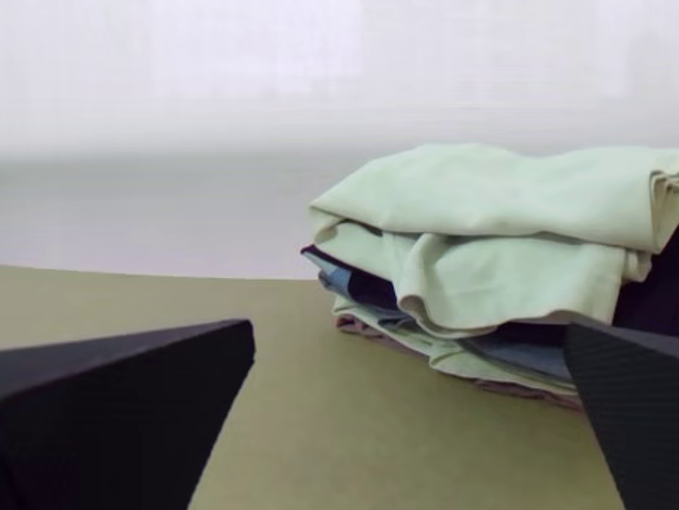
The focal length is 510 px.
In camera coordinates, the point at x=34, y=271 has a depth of 62.7 centimeters.
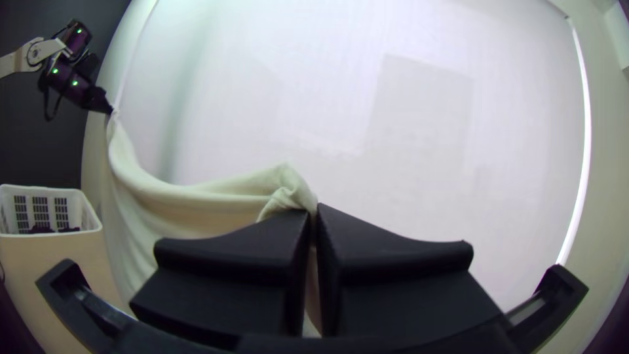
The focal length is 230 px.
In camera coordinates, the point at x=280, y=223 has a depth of 7.1 centimeters.
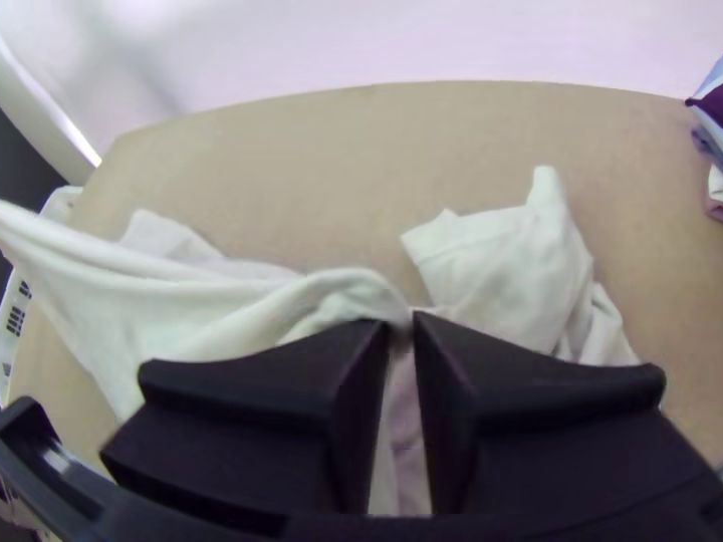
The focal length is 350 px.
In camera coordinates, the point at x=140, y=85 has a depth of 47.3 centimeters.
